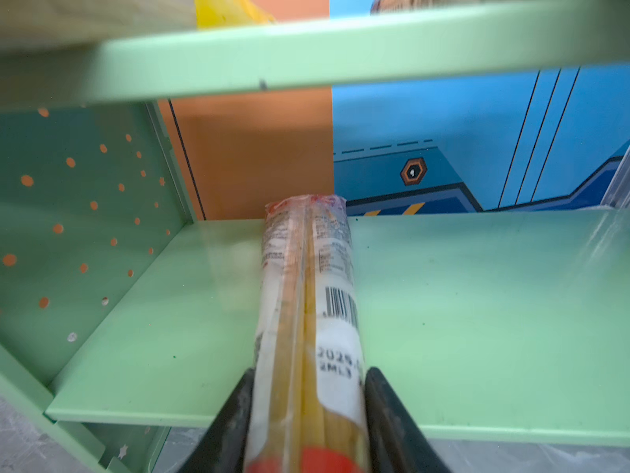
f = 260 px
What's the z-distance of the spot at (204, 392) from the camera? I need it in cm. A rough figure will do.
15 centimetres.
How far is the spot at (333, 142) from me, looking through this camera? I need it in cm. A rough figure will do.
38 centimetres.
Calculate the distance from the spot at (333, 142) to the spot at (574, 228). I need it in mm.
282 millimetres.
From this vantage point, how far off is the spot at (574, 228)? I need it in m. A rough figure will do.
0.25 metres.
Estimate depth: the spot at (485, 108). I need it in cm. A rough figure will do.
41 centimetres.
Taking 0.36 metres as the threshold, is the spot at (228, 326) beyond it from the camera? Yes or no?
No.
